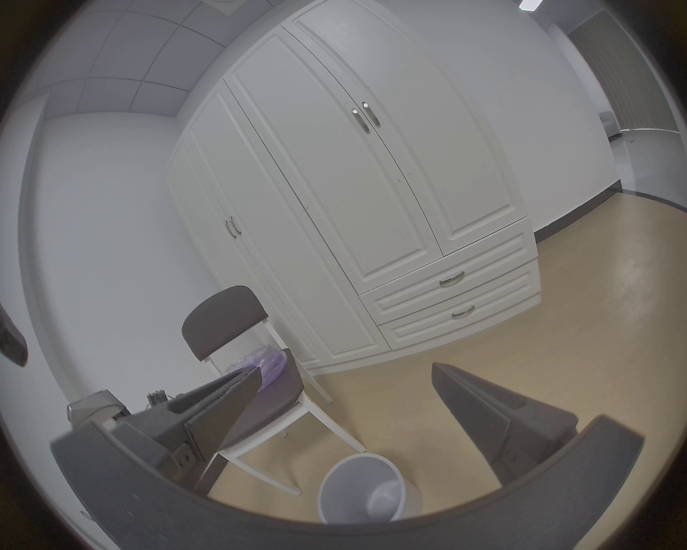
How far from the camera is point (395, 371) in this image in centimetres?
87.9

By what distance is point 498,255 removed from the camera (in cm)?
60.5

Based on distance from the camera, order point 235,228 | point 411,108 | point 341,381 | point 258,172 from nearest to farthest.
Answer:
point 411,108
point 258,172
point 235,228
point 341,381

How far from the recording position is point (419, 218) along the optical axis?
65.1 cm

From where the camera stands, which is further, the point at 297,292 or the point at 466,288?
the point at 297,292

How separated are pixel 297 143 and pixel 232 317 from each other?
0.770 m

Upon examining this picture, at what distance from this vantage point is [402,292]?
2.543ft

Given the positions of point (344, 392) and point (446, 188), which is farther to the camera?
point (344, 392)

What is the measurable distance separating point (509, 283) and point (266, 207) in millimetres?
1129

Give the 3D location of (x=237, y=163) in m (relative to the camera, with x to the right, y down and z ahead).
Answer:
(-0.504, -0.533, 0.729)

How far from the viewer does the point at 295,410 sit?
468 mm

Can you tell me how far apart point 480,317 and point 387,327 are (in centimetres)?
44.8

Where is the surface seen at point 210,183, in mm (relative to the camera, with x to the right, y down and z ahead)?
(-710, -493, 803)

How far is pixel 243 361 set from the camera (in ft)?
2.240

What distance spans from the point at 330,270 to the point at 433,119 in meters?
0.726

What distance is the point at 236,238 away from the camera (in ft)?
2.928

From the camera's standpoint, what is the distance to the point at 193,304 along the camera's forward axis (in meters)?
1.001

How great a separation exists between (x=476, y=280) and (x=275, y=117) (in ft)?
3.555

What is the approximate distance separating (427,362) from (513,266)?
0.582 metres

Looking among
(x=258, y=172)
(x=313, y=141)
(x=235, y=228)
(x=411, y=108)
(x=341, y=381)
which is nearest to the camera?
(x=411, y=108)

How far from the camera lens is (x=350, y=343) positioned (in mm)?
972

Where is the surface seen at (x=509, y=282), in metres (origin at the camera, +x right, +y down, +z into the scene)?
(0.714, 0.029, 0.632)

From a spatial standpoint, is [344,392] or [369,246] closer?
[369,246]
